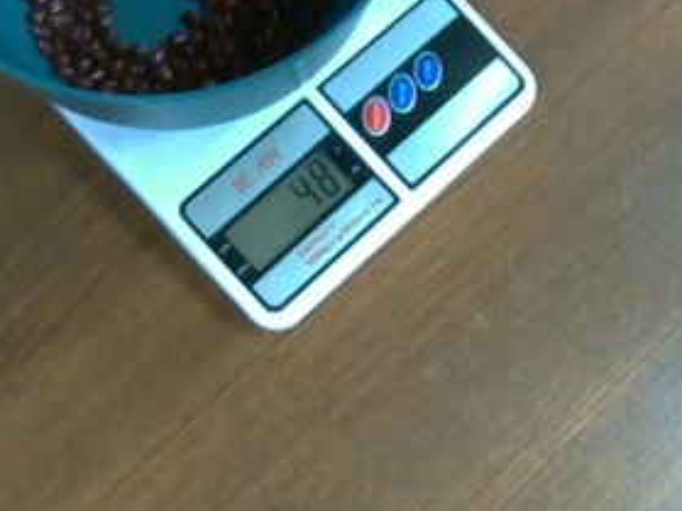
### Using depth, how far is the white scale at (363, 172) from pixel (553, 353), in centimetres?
10.5cm

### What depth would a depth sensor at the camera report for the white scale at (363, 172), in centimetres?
31.7cm

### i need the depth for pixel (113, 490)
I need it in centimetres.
29.6cm

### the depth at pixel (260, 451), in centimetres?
30.3cm

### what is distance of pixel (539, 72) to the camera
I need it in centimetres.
35.2cm

